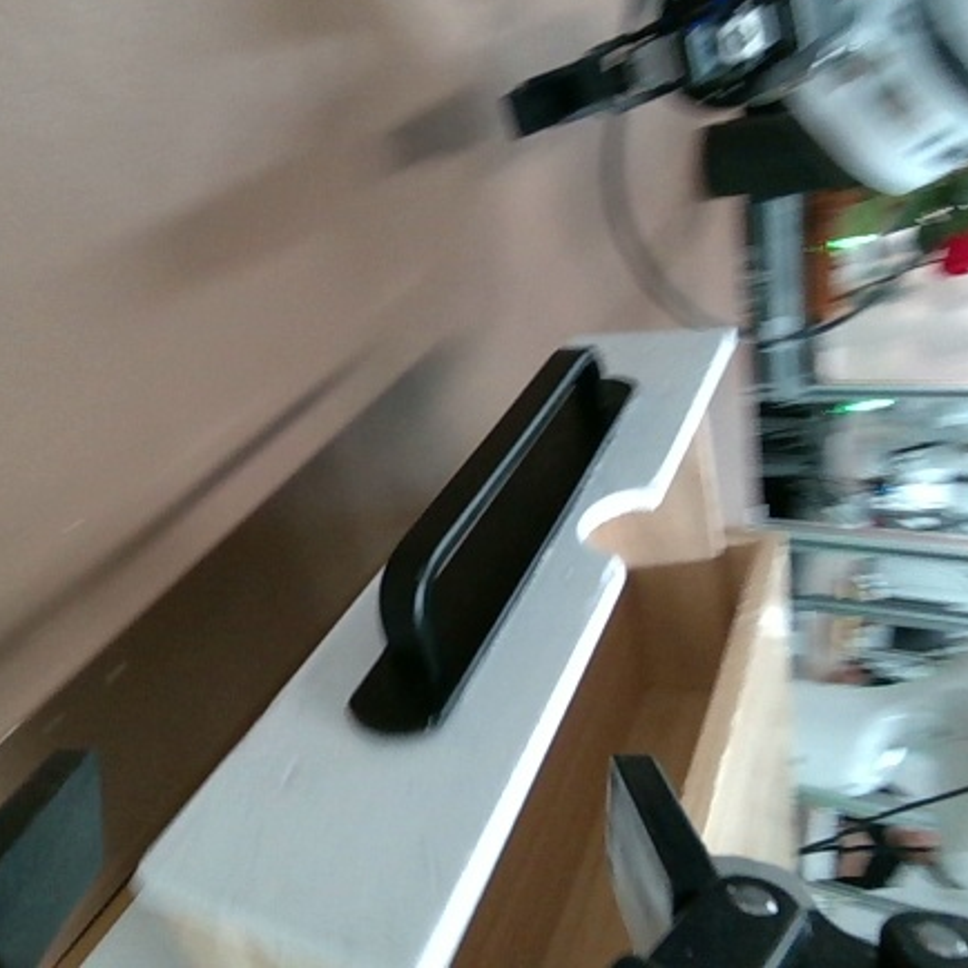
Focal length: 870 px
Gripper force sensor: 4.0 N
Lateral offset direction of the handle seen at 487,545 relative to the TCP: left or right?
right
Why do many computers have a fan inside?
A fan moves air through the computer to keep its parts from overheating.
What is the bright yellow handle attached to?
The handle is black; it's on a white panel.
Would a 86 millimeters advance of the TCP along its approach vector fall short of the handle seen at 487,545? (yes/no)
yes
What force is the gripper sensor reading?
The gripper force sensor reads 4.0 N.
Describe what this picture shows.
A robot gripper's fingers are near an open wooden drawer with a black handle on its white front, with another robot arm above and cluttered shelves in the blurry background.
